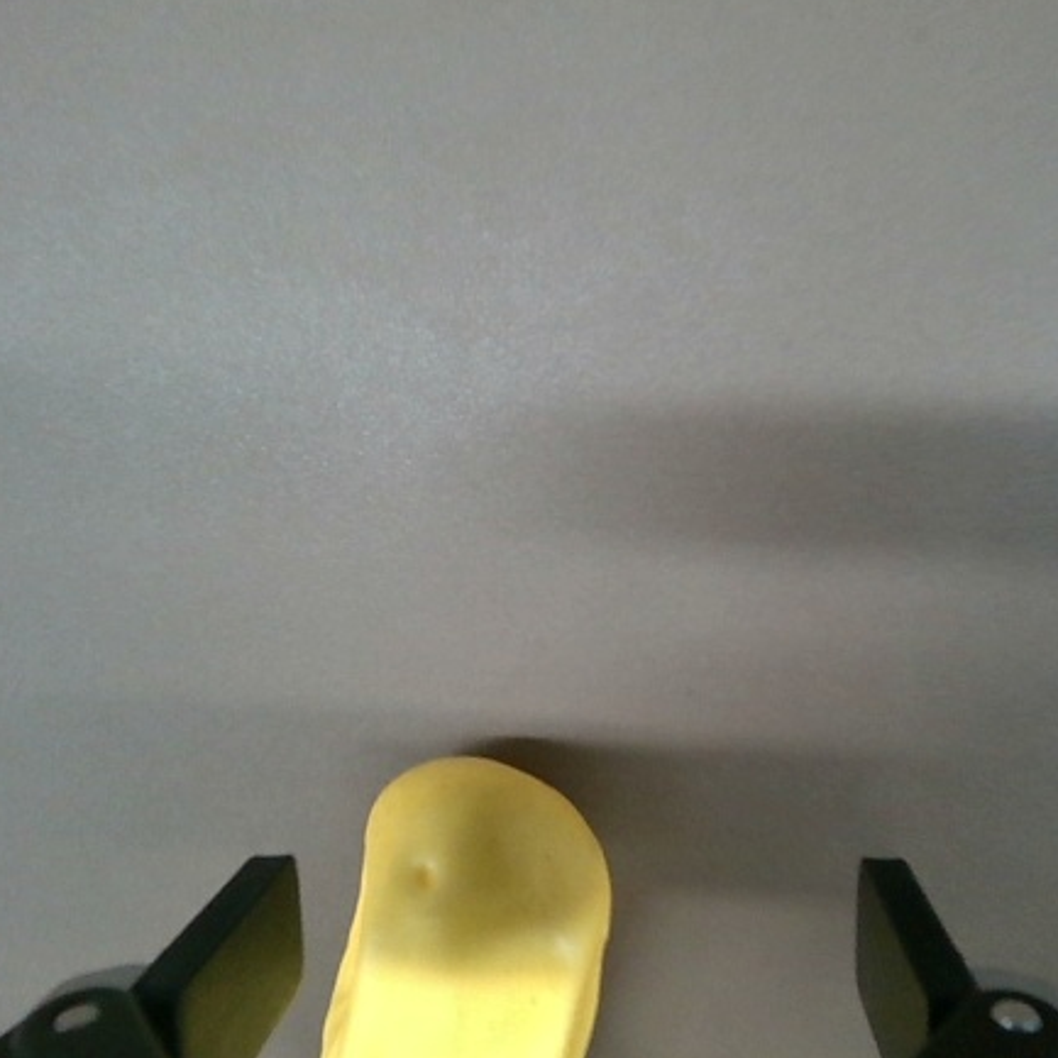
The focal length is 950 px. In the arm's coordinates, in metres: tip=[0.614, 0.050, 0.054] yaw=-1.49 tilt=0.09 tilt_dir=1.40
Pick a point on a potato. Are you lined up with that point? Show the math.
Potato: at (463, 954)
Where the gripper would land: (598, 871)
Gap right in the image ≈ -0.022 m
Gap up in the image ≈ -0.008 m
Image right, in the arm's axes = (cos(yaw), sin(yaw)) = (cos(-1.49), sin(-1.49)) = (0.081, -0.997)
Image up, in the arm's axes = (-sin(yaw), cos(yaw)) = (0.997, 0.081)
Move = gap right × image right + gap up × image up = -0.022 × (0.081, -0.997) + (-0.008) × (0.997, 0.081) = (-0.010, 0.021) m
Target = tip + move = (0.614, 0.050) + (-0.010, 0.021) = (0.604, 0.071) m
Length of the move = √((-0.010)² + 0.021²) = 0.023 m
Lined up (within 0.02 m)? 0.023 ≥ 0.02, so no
